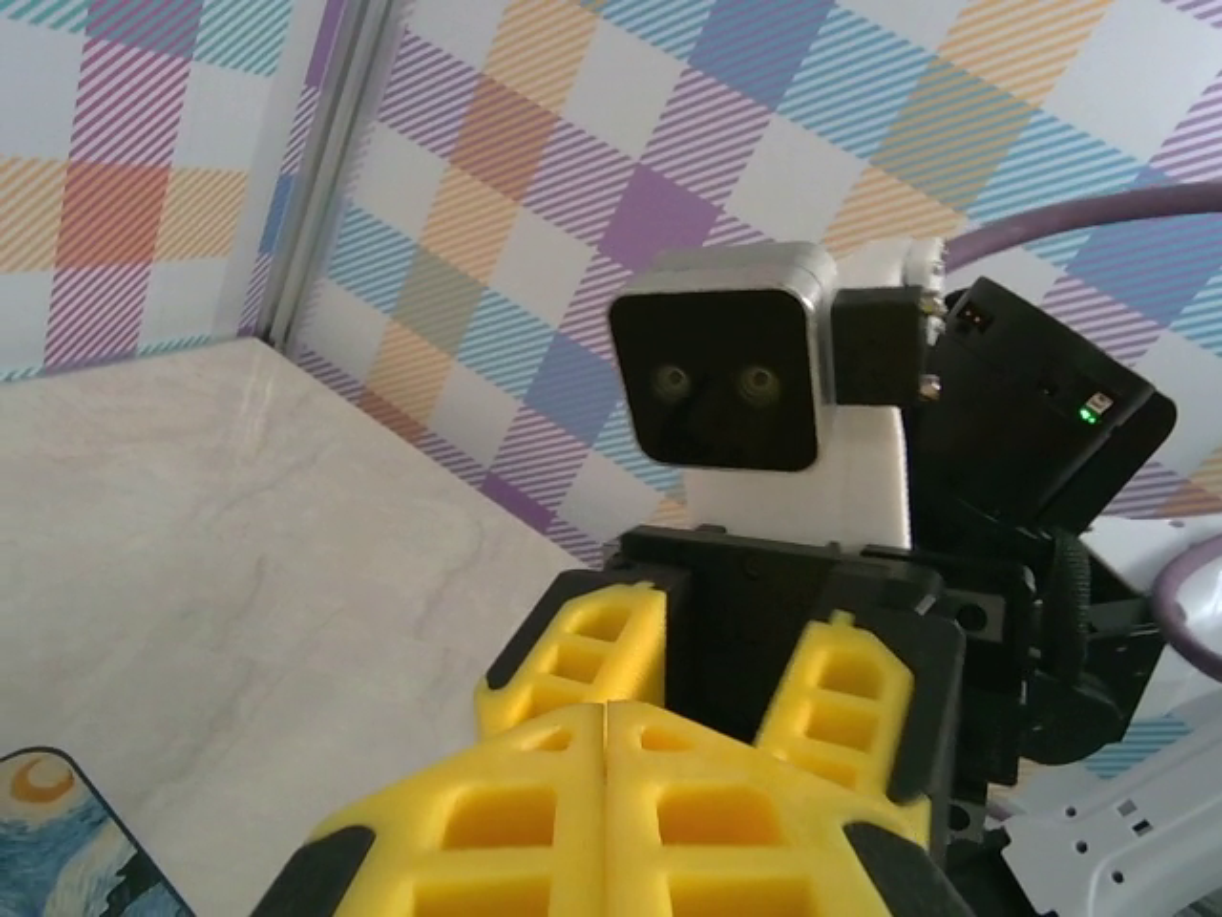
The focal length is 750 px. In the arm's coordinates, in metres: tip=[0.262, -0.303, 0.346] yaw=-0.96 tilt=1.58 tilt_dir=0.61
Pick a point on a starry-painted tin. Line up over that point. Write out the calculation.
Starry-painted tin: pixel (56, 845)
Going straight down, the gripper lands: below the image
Offset right in the image ≈ -0.109 m
Offset up in the image ≈ 0.121 m
Image right, in the arm's axes = (cos(yaw), sin(yaw)) = (cos(-0.96), sin(-0.96)) = (0.574, -0.819)
Image up, in the arm's axes = (-sin(yaw), cos(yaw)) = (0.819, 0.574)
Move = offset right · image right + offset up · image up = -0.109 · (0.574, -0.819) + 0.121 · (0.819, 0.574) = (0.037, 0.159) m
Target = tip + move = (0.262, -0.303) + (0.037, 0.159) = (0.299, -0.144) m
Length of the move = √(0.037² + 0.159²) = 0.163 m
Lined up before the move (within 0.02 m)? 0.163 ≥ 0.02, so no
